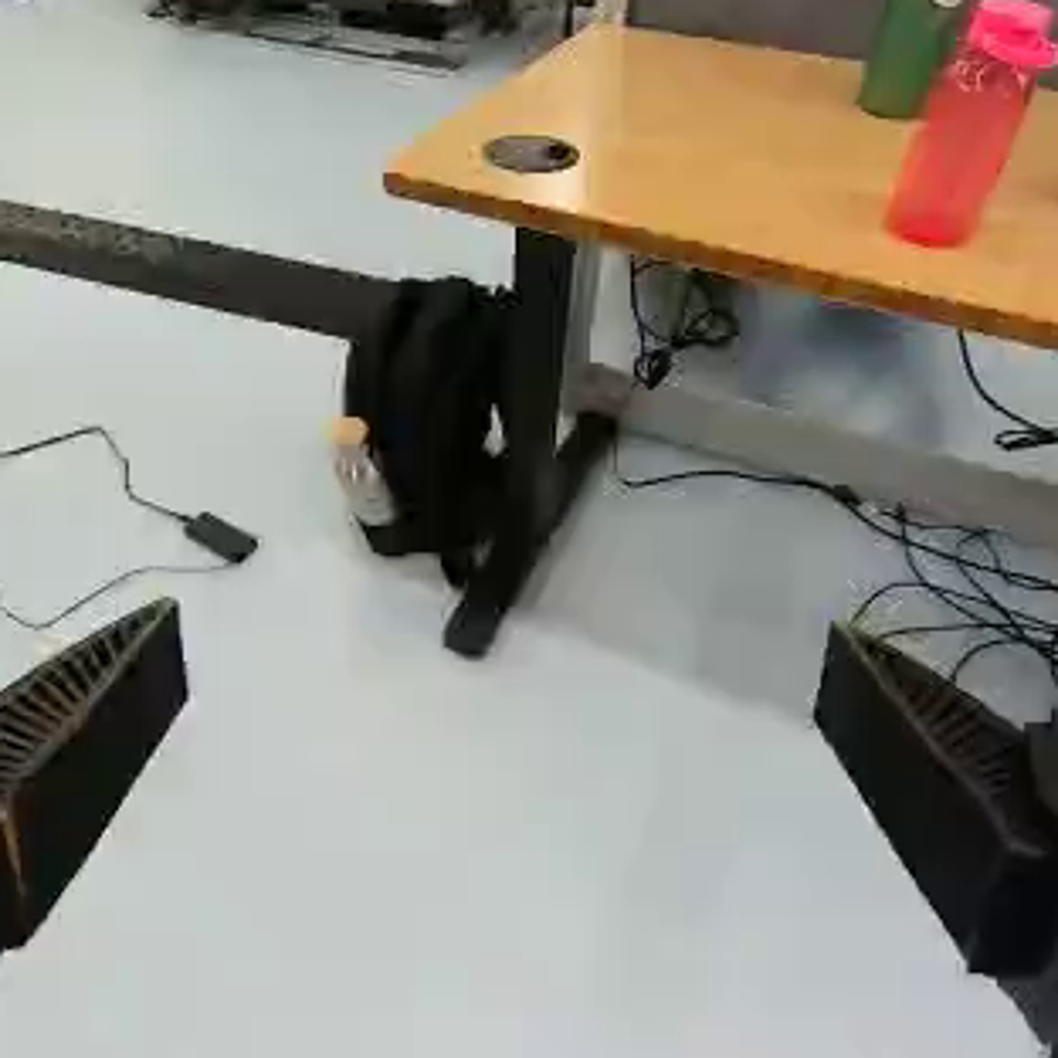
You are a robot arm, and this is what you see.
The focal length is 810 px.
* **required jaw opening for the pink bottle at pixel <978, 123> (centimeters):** 7.2
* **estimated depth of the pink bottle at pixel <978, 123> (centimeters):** 59.5
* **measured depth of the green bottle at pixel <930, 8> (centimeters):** 81.2
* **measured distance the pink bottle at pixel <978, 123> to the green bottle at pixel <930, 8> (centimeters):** 31.1
